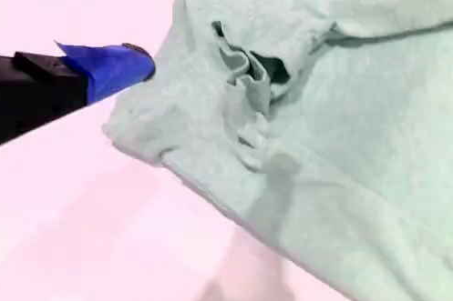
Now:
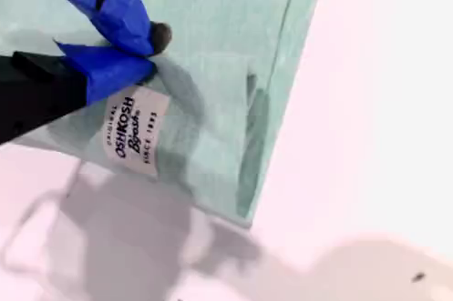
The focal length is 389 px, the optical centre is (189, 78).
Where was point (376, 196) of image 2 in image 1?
out of view
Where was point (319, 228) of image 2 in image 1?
out of view
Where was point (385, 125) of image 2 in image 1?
out of view
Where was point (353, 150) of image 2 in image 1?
out of view
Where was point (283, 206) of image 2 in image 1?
out of view
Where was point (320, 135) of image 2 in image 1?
out of view
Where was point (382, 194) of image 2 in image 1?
out of view
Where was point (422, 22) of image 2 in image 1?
out of view
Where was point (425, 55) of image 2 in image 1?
out of view
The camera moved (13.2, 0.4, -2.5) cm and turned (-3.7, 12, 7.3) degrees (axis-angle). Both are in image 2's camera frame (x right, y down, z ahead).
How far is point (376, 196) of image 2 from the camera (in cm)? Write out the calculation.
Match in image 1: out of view, so can't triangulate
Depth by eye ≈ 10.1 cm
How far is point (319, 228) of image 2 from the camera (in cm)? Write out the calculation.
Match in image 1: out of view, so can't triangulate
Depth by eye ≈ 10.6 cm
